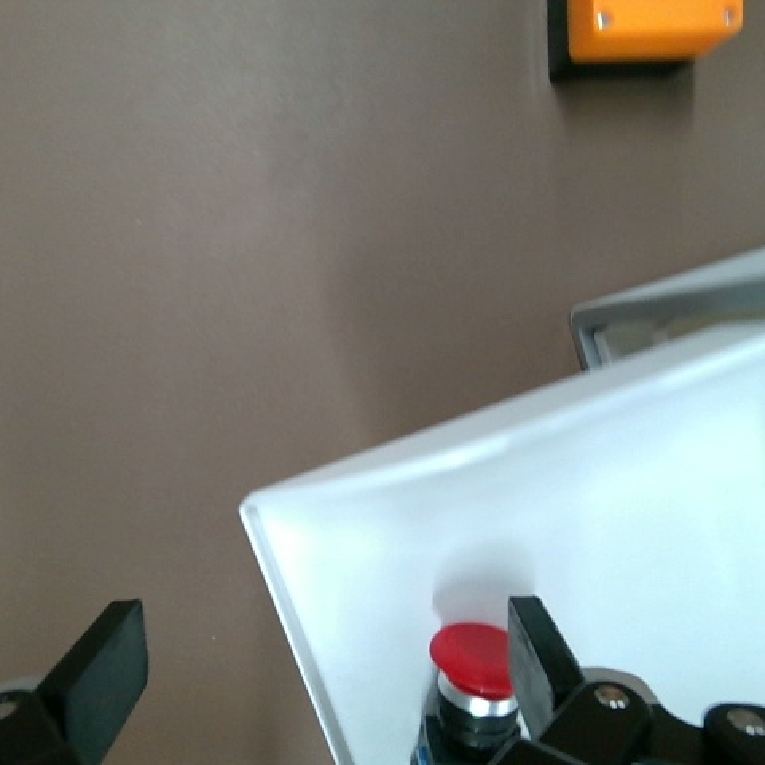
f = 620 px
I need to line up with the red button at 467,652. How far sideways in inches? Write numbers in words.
Right two inches.

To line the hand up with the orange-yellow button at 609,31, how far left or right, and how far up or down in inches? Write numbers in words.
Right five inches / up nine inches.

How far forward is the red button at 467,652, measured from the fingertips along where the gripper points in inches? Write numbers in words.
Two inches.

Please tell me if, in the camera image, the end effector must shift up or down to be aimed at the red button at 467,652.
Down.

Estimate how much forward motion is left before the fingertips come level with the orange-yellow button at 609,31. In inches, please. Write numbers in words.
Seven inches.

